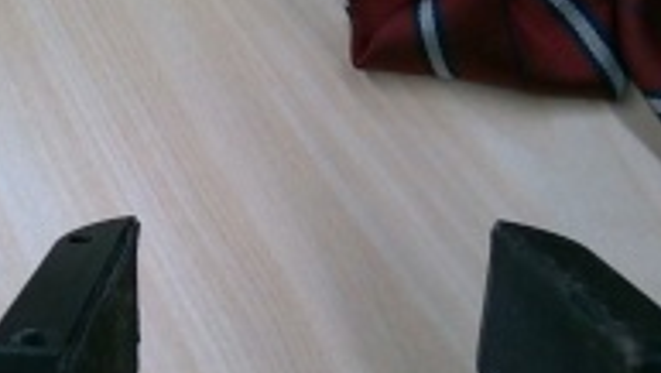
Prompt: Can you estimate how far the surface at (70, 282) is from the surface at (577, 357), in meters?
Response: 0.056 m

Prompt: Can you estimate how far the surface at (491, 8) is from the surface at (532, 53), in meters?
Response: 0.017 m

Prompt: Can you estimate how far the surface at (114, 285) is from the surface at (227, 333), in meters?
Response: 0.104 m

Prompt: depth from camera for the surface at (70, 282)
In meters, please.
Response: 0.082 m

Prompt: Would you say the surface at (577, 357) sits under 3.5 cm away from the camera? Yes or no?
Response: no

